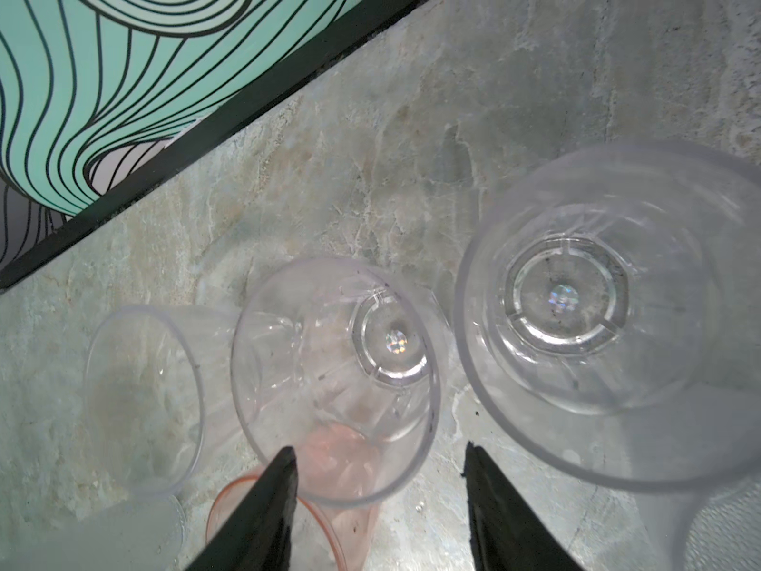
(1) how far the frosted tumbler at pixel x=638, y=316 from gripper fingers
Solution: About 5.6 in from the frosted tumbler at pixel x=638, y=316.
